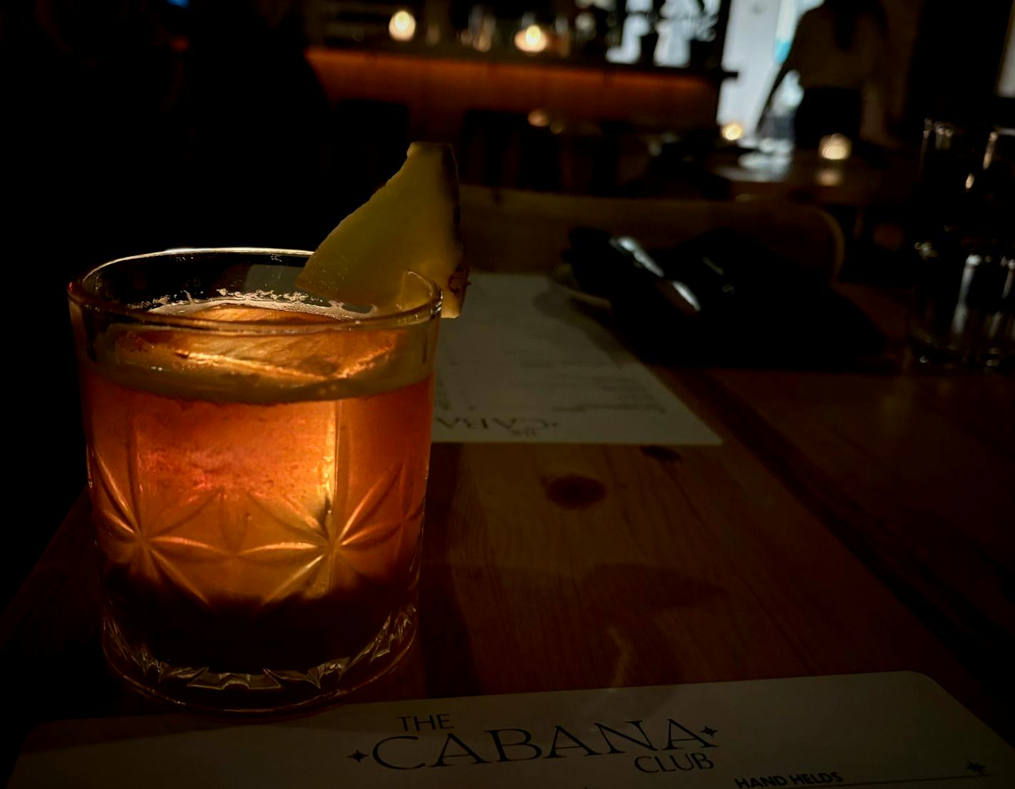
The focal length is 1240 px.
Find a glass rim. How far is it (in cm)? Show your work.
Location: (246, 326)
Endpoints: (67, 286), (438, 311)
Size in the image = √((438 - 67)² + (311 - 286)²) = 372 px
Actual size ≈ 8.5 cm
Depth = focal length · actual size / size in the image = 1240 · 8.5 / 372 = 28.3 cm
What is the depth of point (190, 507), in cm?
29.0
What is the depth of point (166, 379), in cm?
28.1
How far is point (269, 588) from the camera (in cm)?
29.3
